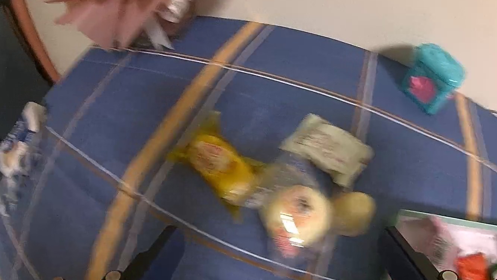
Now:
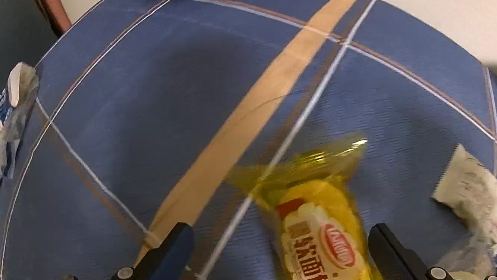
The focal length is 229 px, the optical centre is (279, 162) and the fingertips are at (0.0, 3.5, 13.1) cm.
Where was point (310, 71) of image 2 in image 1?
[206, 91]
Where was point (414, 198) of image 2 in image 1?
[263, 149]
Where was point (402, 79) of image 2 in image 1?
[269, 82]
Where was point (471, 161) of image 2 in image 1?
[317, 122]
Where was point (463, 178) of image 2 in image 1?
[305, 133]
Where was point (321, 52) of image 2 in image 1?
[216, 77]
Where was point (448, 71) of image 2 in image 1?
[323, 66]
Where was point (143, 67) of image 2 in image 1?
[116, 101]
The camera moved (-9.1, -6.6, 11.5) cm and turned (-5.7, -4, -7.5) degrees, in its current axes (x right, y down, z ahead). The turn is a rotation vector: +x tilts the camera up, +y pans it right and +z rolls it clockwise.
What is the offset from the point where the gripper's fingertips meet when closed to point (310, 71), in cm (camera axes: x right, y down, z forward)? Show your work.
Match in image 1: (206, 91)
Lens distortion: too large to triangulate
Depth by eye ≈ 17.5 cm
Right of the camera ≈ 2.5 cm
Down from the camera ≈ -7.3 cm
From the fingertips = (right, down, depth) - fingertips = (2.5, -7.3, 17.5) - (0.0, 3.5, 13.1) = (2.5, -10.8, 4.4) cm
Would closing now pinch that exact spot? no
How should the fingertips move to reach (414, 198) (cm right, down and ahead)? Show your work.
Match in image 1: (263, 149)
Lens distortion: too large to triangulate
Depth by eye ≈ 14.0 cm
Right of the camera ≈ 9.5 cm
Down from the camera ≈ 2.6 cm
From the fingertips = (right, down, depth) - fingertips = (9.5, 2.6, 14.0) - (0.0, 3.5, 13.1) = (9.5, -0.9, 0.9) cm
Would closing now pinch that exact spot? no
